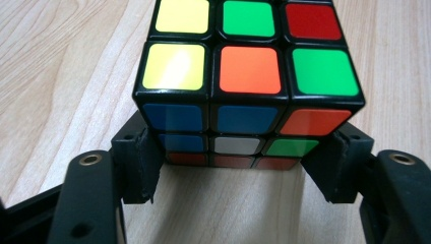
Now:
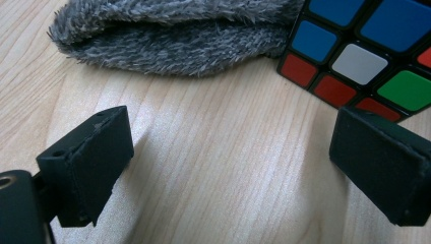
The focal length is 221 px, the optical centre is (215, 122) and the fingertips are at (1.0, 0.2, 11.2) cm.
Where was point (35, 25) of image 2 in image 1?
[38, 7]
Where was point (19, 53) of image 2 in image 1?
[25, 29]
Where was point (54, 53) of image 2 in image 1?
[56, 28]
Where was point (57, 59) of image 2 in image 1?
[59, 33]
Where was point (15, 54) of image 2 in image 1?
[21, 29]
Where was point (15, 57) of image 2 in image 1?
[21, 32]
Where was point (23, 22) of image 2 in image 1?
[28, 5]
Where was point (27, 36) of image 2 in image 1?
[32, 15]
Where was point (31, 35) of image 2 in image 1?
[35, 14]
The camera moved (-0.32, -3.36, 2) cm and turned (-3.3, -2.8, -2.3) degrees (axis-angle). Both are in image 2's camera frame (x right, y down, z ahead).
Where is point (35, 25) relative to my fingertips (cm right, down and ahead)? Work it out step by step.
Same point in image 1: (38, 7)
Lens distortion: small
Without the rotation = (38, 7) rotated by (3.3, 2.8, 2.3) degrees = (55, -12)
Shift in y = -12 − 25 = -37 px
Pixels from centre = -12 − 122 = -134 px
Depth = (focal length × move down − pixels from centre × move ahead) / shift = (221 × (-3.36) − (-134) × 2) / (-37) = (-742.56 − (-268)) / (-37) = -474.56 / (-37) = 12.8 cm
Right of the camera ≈ -10.6 cm
Down from the camera ≈ -5.6 cm
Offset = (right, down, depth) − fingertips = (-10.6, -5.6, 12.8) − (1.0, 0.2, 11.2) = (-11.6, -5.8, 1.6) cm
Between the fingers? no
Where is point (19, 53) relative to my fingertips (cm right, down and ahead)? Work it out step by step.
Same point in image 1: (25, 29)
Lens distortion: small
Without the rotation = (25, 29) rotated by (3.3, 2.8, 2.3) degrees = (42, 10)
Shift in y = 10 − 53 = -43 px
Pixels from centre = 10 − 122 = -112 px
Depth = (focal length × move down − pixels from centre × move ahead) / shift = (221 × (-3.36) − (-112) × 2) / (-43) = (-742.56 − (-224)) / (-43) = -518.56 / (-43) = 12.1 cm
Right of the camera = (x − centre x) × depth / focal length = (19 − 215) × 12.1 / 221 = -10.7 cm
Down from the camera = (y − centre y) × depth / focal length = (53 − 122) × 12.1 / 221 = -3.8 cm
Offset = (right, down, depth) − fingertips = (-10.7, -3.8, 12.1) − (1.0, 0.2, 11.2) = (-11.7, -4.0, 0.9) cm
Between the fingers? no
